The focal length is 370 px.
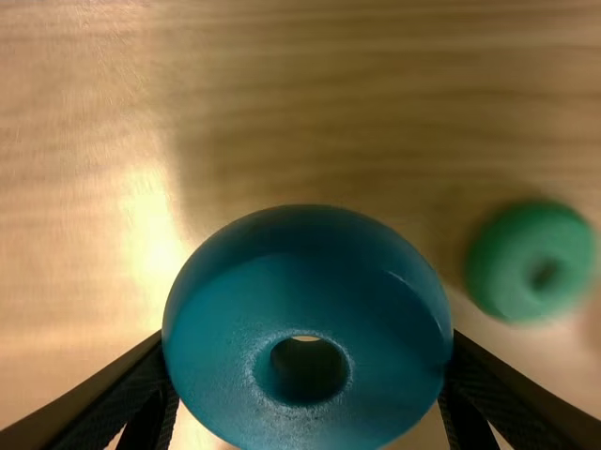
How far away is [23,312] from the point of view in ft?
0.476

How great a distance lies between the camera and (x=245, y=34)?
0.123 metres

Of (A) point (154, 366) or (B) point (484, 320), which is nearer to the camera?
(A) point (154, 366)

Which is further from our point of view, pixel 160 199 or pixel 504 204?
pixel 504 204

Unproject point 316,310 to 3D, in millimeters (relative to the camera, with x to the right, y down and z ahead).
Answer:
(2, 16, 68)

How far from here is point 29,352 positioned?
15.2cm

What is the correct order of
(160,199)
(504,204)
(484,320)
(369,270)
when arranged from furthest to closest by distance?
1. (484,320)
2. (504,204)
3. (160,199)
4. (369,270)

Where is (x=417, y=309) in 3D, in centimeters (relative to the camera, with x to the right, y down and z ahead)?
(2.1, 1.6, 6.9)

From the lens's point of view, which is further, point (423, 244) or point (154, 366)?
point (423, 244)

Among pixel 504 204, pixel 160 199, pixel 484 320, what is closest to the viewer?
pixel 160 199

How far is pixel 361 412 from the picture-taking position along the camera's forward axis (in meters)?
0.075

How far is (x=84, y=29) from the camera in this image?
0.378 ft

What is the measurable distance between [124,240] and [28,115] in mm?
52

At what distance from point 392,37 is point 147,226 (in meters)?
0.115

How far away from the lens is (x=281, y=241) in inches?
2.66

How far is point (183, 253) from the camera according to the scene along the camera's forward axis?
0.147m

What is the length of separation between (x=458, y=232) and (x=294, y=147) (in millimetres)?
84

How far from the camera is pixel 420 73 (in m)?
0.137

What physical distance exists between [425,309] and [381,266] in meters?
0.012

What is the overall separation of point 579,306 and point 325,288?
0.195m

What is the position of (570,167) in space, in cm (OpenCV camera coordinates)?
(11.9, -2.5, 16.3)

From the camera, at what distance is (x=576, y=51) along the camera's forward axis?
14.4cm

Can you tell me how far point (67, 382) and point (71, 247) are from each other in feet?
0.218
